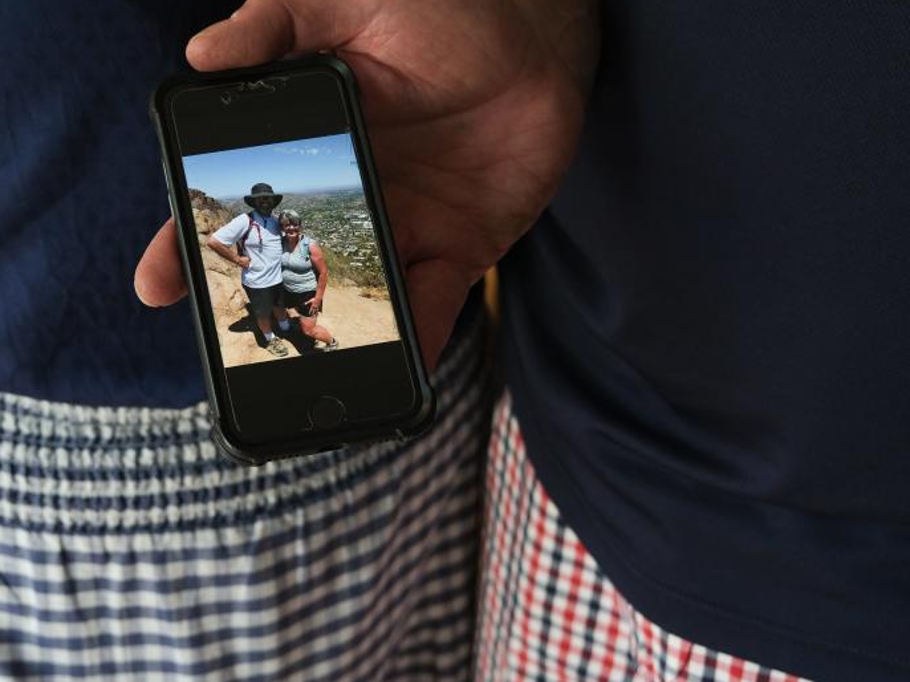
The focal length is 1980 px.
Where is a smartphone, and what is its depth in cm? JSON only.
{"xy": [258, 214], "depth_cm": 69.6}
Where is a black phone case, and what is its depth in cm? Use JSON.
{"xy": [202, 297], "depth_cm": 68.0}
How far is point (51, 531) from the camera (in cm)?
78.7
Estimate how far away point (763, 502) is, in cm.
74.6
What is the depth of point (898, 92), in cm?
66.7
